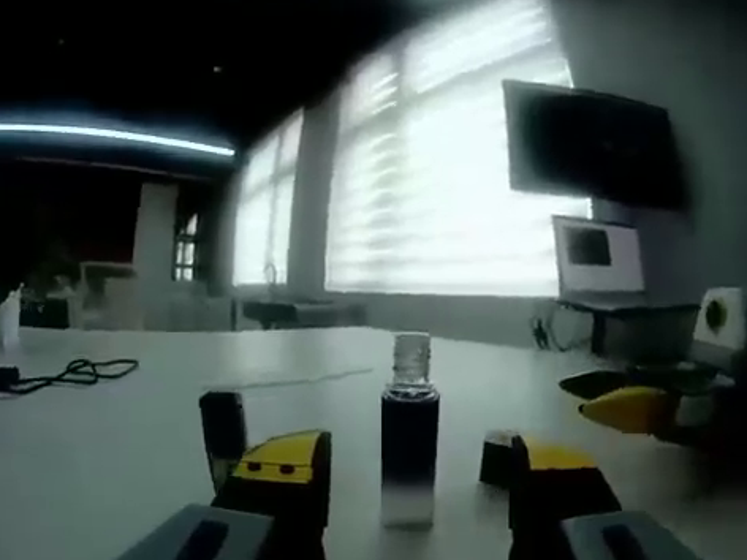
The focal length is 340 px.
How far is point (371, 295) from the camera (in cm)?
208.5
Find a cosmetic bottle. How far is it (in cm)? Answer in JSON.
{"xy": [409, 432], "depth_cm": 16.3}
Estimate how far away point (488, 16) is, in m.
1.415
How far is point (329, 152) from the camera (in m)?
2.488
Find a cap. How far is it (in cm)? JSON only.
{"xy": [499, 457], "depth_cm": 22.2}
